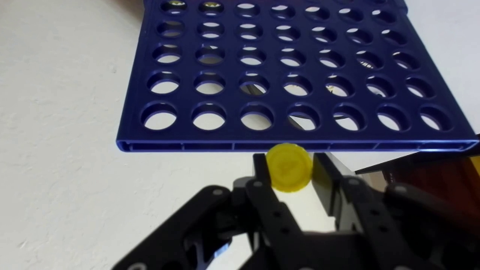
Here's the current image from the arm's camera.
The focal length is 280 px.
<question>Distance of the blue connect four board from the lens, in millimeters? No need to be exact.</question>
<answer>About 213 mm.</answer>
